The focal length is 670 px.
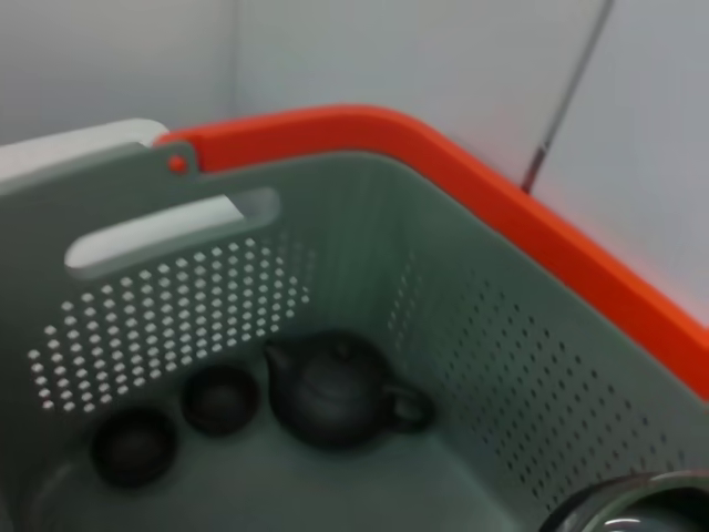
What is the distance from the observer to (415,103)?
42.3 cm

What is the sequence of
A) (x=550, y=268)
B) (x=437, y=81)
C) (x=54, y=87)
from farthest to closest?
(x=54, y=87) → (x=437, y=81) → (x=550, y=268)

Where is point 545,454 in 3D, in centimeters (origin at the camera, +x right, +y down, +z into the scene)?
(10.2, 10.2, 37.4)

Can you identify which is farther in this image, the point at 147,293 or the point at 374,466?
the point at 374,466

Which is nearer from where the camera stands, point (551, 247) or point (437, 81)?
point (551, 247)

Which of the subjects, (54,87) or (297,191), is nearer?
(297,191)

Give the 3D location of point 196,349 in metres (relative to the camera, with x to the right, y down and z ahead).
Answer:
(-0.097, 0.047, 0.398)

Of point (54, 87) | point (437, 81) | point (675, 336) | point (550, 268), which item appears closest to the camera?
point (675, 336)

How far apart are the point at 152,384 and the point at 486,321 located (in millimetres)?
197

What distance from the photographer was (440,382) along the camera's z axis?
1.404 feet

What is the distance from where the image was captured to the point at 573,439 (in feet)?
1.156

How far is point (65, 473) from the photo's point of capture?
0.388 metres

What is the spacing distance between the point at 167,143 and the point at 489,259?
0.171m

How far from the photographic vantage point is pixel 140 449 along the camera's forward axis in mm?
394

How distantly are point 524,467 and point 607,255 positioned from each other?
0.147 metres

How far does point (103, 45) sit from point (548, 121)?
0.509 m

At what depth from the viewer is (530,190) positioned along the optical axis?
0.347m

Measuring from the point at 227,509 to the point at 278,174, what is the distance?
0.196m

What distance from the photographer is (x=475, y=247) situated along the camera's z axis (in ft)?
1.179

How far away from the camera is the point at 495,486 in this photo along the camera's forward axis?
419 mm

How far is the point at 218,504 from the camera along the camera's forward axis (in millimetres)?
392

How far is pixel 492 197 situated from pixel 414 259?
0.073 m

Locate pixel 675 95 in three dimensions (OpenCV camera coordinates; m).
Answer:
(0.127, -0.071, 0.274)
